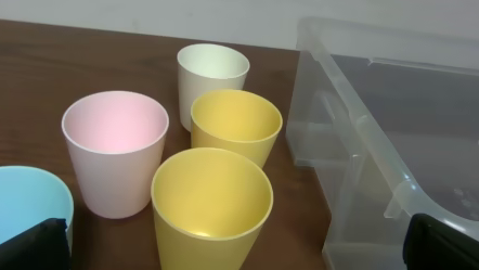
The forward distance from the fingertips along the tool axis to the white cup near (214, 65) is 301 mm.
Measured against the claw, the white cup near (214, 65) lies left.
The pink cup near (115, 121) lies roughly 222 mm from the fingertips.
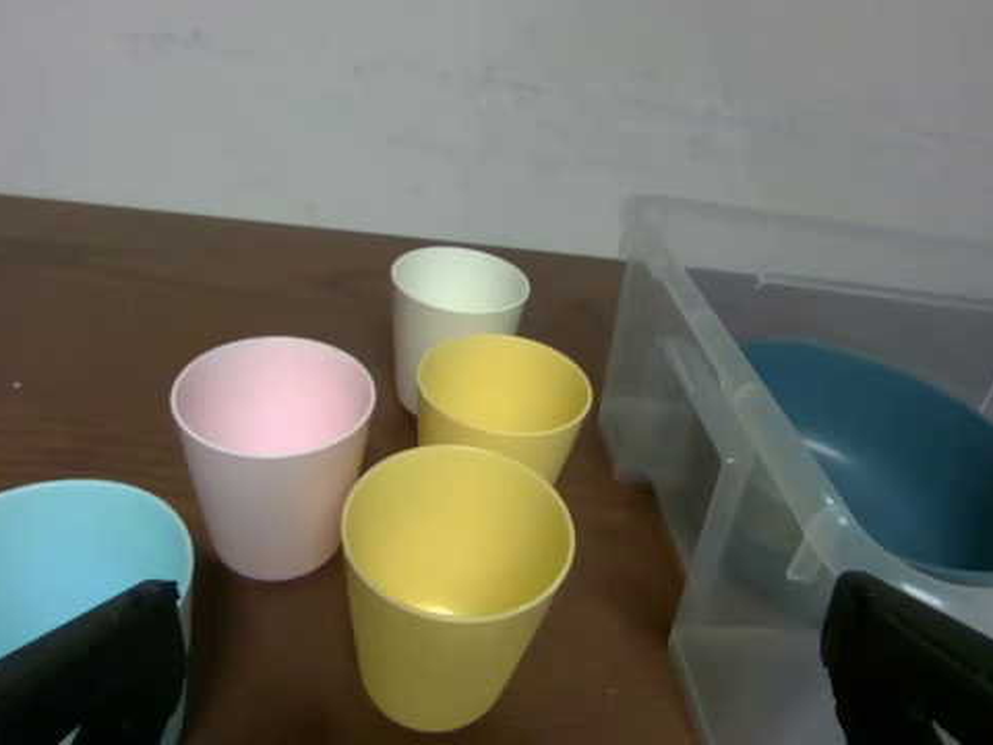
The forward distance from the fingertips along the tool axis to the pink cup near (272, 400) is 189 mm.
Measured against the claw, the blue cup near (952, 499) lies right.
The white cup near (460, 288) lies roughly 306 mm from the fingertips.
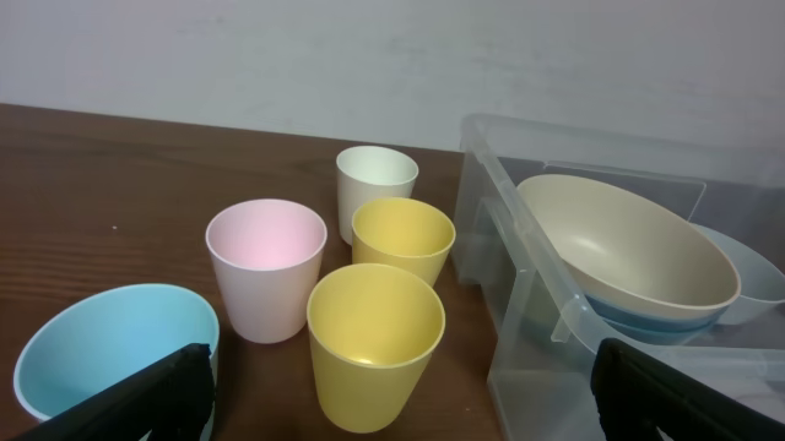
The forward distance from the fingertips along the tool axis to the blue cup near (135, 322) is 93 mm.
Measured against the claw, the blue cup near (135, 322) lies left.
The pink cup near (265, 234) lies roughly 222 mm from the fingertips.
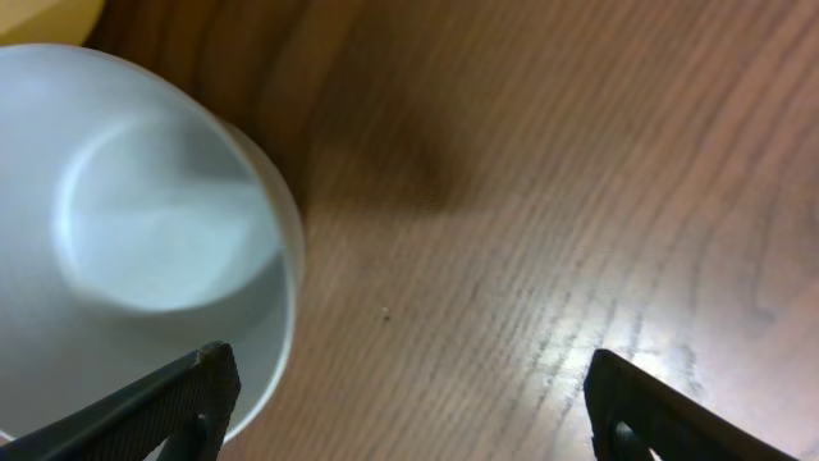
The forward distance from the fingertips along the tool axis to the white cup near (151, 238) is 68 mm.
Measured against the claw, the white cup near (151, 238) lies left.
